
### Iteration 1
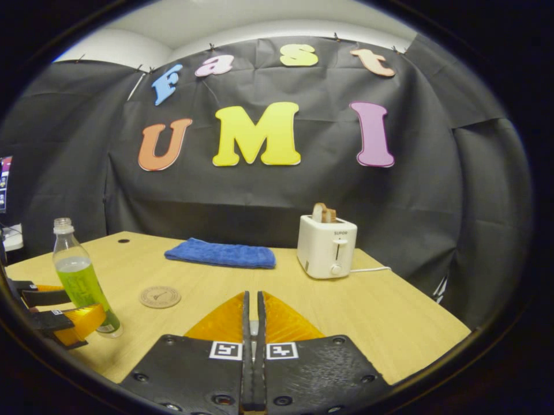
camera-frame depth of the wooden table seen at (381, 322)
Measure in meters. 0.233 metres
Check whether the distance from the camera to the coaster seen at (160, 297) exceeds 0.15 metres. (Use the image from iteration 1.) Yes
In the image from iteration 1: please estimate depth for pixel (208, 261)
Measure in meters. 0.492 metres

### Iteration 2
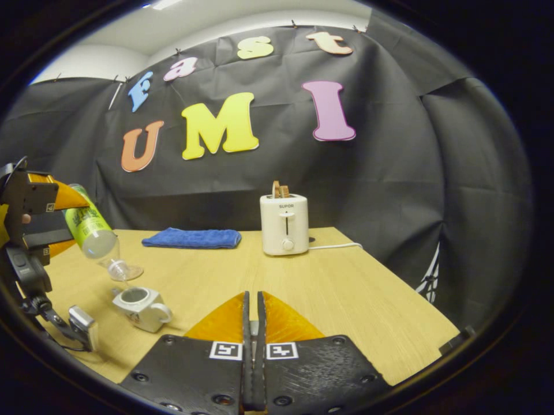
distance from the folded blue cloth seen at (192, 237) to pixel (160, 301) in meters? 0.412 metres
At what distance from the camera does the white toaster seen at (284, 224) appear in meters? 0.449 metres
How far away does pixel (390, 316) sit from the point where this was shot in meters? 0.180 metres

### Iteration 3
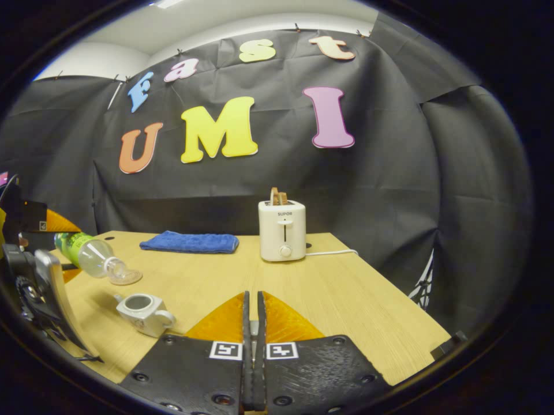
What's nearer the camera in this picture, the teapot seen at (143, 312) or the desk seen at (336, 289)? The teapot
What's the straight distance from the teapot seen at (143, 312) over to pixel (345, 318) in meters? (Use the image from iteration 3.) 0.284 metres
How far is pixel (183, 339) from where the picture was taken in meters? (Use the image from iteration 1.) 0.058 metres
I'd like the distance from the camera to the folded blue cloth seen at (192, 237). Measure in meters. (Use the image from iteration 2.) 0.566 metres
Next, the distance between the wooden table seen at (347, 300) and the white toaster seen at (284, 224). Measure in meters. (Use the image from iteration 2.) 0.255 metres
